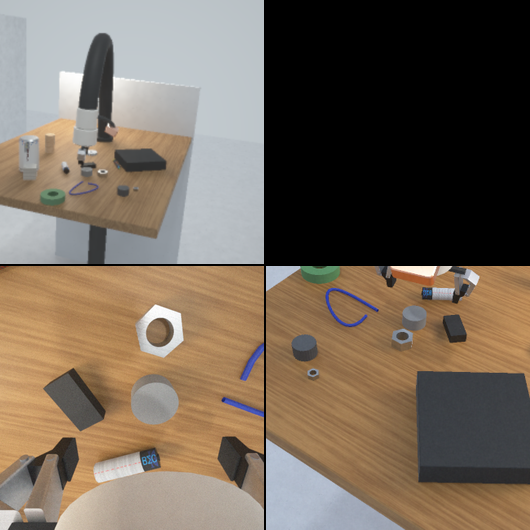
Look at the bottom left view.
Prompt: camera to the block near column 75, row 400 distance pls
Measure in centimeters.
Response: 15cm

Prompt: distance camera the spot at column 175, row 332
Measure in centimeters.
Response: 13cm

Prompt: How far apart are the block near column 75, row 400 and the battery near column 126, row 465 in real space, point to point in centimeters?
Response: 9cm

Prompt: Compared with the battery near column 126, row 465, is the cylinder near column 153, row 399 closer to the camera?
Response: yep

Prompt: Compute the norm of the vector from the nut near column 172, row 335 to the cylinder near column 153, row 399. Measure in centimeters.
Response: 5cm

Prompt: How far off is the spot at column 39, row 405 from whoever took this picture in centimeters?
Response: 17cm

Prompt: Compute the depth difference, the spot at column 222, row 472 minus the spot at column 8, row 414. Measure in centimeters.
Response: 4cm

